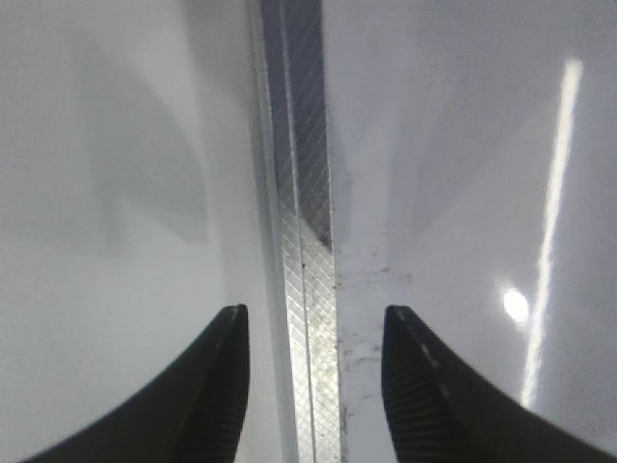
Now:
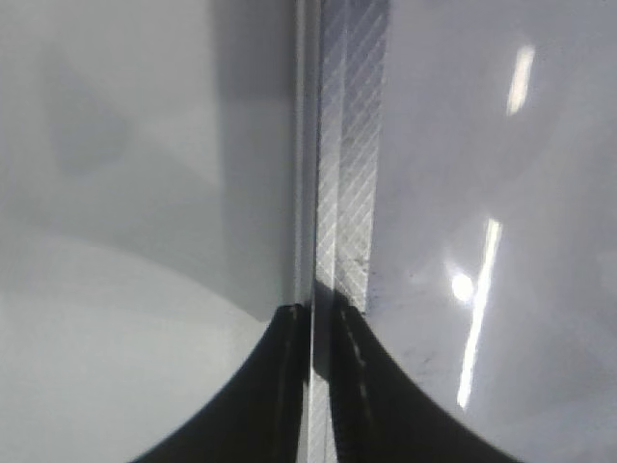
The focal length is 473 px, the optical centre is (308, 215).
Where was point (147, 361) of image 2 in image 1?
[158, 329]
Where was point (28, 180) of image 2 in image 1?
[60, 180]
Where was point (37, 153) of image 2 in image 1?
[66, 159]
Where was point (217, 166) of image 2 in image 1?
[205, 166]
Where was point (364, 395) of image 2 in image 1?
on the gripper
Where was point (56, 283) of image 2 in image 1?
[83, 261]
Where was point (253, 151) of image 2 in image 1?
[233, 153]
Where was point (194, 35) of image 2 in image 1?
[179, 64]
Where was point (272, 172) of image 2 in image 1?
[251, 169]
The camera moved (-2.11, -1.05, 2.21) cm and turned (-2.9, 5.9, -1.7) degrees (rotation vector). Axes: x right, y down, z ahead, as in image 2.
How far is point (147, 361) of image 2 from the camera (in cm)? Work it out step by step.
Same point in image 1: (158, 329)
Lens distortion: small
With the camera's turn undone = (158, 329) rotated by (2.9, -5.9, 1.7) degrees = (101, 303)
Disparity in y = 303 - 361 = -58 px
Pixels from centre = 303 - 215 = 88 px
Depth = (focal length * move down - pixels from centre * move ahead) / disparity = (473 * (-1.05) - 88 * 2.21) / (-58) = (-496.65 - 194.48) / (-58) = -691.13 / (-58) = 11.9 cm
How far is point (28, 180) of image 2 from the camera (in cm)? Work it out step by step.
Same point in image 1: (60, 180)
Lens distortion: small
With the camera's turn undone = (60, 180) rotated by (2.9, -5.9, 1.7) degrees = (-6, 144)
Disparity in y = 144 - 180 = -36 px
Pixels from centre = 144 - 215 = -71 px
Depth = (focal length * move down - pixels from centre * move ahead) / disparity = (473 * (-1.05) - (-71) * 2.21) / (-36) = (-496.65 - (-156.91)) / (-36) = -339.74 / (-36) = 9.4 cm
